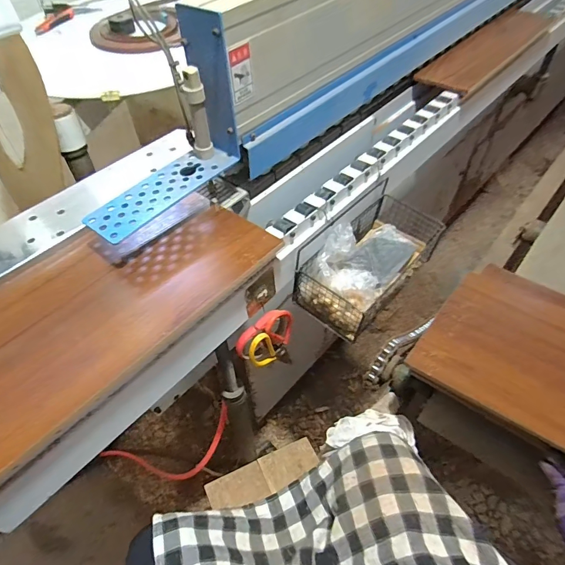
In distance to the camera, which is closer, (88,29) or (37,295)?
(37,295)

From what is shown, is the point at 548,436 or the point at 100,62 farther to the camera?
the point at 100,62

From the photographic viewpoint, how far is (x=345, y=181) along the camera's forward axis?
2.237 ft

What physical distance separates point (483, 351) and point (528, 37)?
966 millimetres

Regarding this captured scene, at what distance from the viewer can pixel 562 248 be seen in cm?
89.0

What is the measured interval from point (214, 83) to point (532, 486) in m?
0.770

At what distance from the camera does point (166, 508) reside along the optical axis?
3.786 feet

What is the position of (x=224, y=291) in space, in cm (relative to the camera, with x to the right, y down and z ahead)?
(-7.9, 1.4, 52.6)

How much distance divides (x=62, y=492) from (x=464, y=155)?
1943mm

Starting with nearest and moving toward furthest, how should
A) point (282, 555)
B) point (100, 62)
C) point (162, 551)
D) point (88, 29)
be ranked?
point (162, 551), point (282, 555), point (100, 62), point (88, 29)

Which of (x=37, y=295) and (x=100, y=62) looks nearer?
(x=37, y=295)

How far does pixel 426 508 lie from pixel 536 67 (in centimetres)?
154.4

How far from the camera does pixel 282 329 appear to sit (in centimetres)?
68.0

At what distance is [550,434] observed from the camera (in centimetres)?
50.4

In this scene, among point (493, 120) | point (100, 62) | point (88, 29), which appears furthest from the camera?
point (493, 120)

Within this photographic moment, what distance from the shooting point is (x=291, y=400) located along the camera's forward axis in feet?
4.643

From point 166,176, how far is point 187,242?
9.8 cm

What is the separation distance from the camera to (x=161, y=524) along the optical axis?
0.542 m

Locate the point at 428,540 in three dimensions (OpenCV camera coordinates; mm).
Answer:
(190, 336, 483)

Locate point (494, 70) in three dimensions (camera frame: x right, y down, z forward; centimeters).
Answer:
(49.9, -49.4, 100.9)

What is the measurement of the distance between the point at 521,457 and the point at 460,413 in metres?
0.105

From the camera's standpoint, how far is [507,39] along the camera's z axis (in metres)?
1.062

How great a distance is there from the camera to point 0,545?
111.1 centimetres
